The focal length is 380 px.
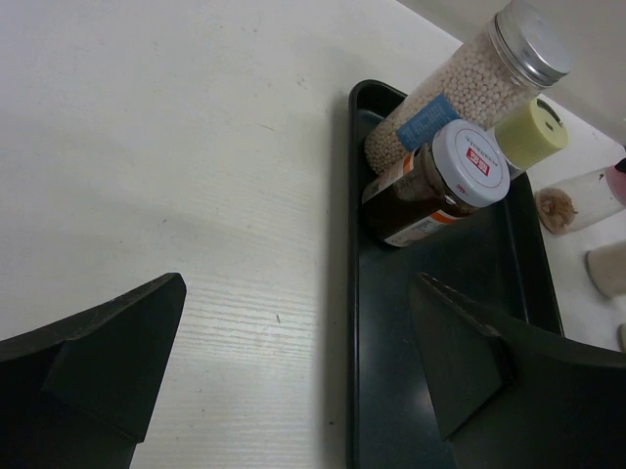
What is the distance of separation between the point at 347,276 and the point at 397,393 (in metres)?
0.092

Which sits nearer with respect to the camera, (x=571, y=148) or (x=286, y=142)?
(x=286, y=142)

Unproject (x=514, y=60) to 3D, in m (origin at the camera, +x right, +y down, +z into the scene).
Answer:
(0.125, -0.108, 0.226)

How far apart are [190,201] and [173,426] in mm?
132

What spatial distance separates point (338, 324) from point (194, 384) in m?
0.105

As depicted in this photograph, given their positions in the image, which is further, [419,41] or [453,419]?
[419,41]

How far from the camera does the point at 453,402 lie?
0.104 metres

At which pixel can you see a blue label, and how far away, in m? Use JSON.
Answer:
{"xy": [426, 120], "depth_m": 0.280}

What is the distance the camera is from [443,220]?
0.266 metres

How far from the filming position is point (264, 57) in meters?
0.326

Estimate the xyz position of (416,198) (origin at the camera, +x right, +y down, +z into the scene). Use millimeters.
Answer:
(76, -29, 264)

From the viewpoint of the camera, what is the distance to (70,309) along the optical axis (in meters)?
0.195

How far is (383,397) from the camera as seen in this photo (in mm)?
264

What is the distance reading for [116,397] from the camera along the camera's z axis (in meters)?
0.102

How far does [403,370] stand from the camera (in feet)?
0.918

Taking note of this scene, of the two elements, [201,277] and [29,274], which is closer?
[29,274]

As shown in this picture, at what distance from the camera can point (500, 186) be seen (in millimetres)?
251

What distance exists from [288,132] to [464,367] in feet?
0.819
